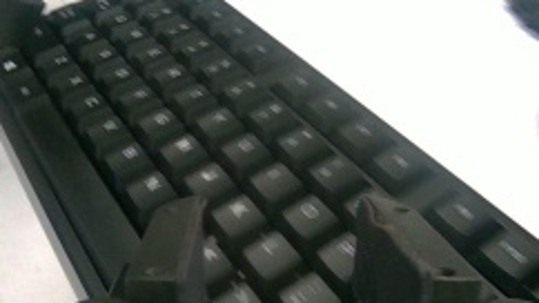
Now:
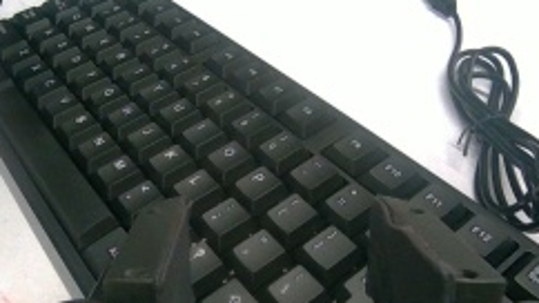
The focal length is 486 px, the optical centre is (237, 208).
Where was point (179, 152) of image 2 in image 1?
[248, 206]
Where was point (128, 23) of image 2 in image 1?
[180, 31]
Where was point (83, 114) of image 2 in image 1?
[132, 146]
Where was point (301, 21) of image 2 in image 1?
[374, 33]
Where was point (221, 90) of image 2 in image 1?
[294, 124]
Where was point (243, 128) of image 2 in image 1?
[325, 179]
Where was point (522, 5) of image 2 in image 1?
out of view
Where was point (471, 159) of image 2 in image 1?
out of view
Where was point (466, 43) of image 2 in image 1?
out of view
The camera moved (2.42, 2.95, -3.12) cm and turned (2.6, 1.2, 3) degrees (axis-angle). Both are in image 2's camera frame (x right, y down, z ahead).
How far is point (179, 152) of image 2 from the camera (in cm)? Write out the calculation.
In image 1: (248, 206)
Lens distortion: small
Without the rotation = (248, 206) rotated by (-2.6, -1.2, -3) degrees = (238, 228)
Shift in y = 228 - 152 = 76 px
Pixels from centre = 228 - 208 = 20 px
Depth = (focal length × move down - pixels from centre × move ahead) / shift = (486 × 2.95 - 20 × (-3.12)) / 76 = (1433.7 - (-62.4)) / 76 = 1496.1 / 76 = 19.7 cm
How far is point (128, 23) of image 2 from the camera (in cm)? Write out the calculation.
In image 1: (180, 31)
Lens distortion: small
Without the rotation = (180, 31) rotated by (-2.6, -1.2, -3) degrees = (162, 59)
Shift in y = 59 - 23 = 36 px
Pixels from centre = 59 - 208 = -149 px
Depth = (focal length × move down - pixels from centre × move ahead) / shift = (486 × 2.95 - (-149) × (-3.12)) / 36 = (1433.7 - 464.88) / 36 = 968.82 / 36 = 26.9 cm
